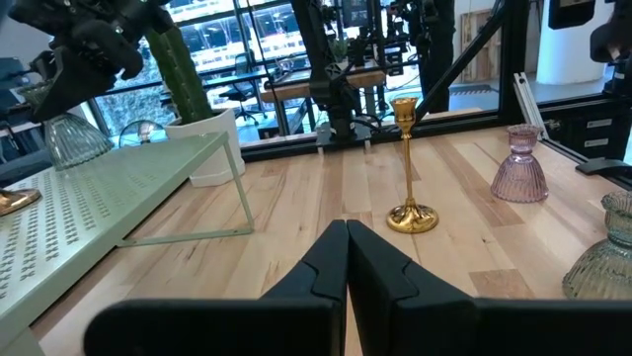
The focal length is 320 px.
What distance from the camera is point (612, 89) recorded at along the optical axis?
678mm

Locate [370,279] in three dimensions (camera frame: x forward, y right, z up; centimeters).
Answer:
(7.3, 1.2, -2.2)

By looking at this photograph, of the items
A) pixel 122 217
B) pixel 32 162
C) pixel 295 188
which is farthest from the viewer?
pixel 32 162

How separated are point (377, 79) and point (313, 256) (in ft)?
7.045

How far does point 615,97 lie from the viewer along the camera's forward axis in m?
0.660

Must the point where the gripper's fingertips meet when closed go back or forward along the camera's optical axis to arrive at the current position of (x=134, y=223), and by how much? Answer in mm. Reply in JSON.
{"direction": "forward", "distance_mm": 127}

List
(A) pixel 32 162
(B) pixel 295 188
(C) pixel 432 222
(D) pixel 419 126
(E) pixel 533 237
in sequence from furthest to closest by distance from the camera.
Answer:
1. (A) pixel 32 162
2. (D) pixel 419 126
3. (B) pixel 295 188
4. (C) pixel 432 222
5. (E) pixel 533 237

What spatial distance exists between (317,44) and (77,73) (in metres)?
0.440

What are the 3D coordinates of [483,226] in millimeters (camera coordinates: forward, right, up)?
(396, 206, -57)

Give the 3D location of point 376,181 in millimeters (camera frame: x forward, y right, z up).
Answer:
(569, 104, 0)

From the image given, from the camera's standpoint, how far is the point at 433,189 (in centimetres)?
50.7

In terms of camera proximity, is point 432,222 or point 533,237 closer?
point 533,237

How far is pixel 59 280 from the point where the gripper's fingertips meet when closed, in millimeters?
171

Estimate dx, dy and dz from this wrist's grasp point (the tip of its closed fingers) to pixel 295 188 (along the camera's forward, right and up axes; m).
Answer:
(0.496, -0.052, 0.006)

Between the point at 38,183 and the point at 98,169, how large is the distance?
0.068m

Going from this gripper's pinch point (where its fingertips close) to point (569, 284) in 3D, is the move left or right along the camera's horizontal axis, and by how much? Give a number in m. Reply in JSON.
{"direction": "right", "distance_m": 0.216}

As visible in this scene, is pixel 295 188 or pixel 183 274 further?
pixel 295 188

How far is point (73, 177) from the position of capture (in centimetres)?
35.9

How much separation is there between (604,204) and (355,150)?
52.0 cm

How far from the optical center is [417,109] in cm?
71.7

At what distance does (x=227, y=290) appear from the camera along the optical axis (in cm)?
37.5

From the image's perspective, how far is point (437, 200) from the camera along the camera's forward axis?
1.551ft

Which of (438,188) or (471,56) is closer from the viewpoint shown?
(438,188)

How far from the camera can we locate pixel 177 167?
0.317 m

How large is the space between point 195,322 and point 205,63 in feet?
16.651

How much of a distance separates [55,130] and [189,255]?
0.224 meters

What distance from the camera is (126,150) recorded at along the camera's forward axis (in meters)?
0.429
